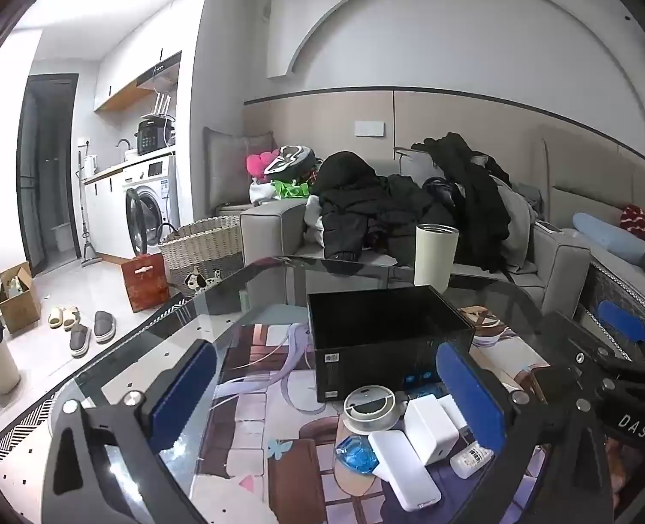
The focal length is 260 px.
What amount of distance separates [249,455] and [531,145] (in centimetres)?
182.8

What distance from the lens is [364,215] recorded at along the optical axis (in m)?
1.06

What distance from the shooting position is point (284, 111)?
155.1 cm

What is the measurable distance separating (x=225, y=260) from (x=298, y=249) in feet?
1.21

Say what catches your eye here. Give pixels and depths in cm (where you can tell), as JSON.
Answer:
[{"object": "white power bank", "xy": [404, 468], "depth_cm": 15.8}, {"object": "glass table", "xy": [226, 305]}, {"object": "open black box", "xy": [384, 344], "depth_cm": 23.7}, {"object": "white tumbler", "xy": [434, 257], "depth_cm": 45.9}, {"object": "wicker basket", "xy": [204, 250], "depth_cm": 111.8}]

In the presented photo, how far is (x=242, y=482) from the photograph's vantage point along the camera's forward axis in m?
0.16

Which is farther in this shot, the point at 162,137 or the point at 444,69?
the point at 162,137

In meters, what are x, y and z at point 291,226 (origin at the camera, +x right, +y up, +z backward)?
(-0.121, 0.138, -1.018)

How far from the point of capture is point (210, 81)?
4.072ft

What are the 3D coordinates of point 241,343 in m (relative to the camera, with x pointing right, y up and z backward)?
(-0.116, -0.116, -0.352)

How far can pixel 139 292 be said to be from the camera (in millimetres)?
1220

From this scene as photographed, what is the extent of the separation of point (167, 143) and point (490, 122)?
2005 millimetres

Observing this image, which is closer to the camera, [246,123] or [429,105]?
[429,105]

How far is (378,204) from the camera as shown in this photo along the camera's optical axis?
1.08 m

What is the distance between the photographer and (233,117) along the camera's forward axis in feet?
5.07

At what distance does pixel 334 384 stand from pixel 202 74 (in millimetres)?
1716

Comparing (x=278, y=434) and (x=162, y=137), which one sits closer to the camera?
(x=278, y=434)

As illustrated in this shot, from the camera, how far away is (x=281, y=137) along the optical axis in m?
1.61
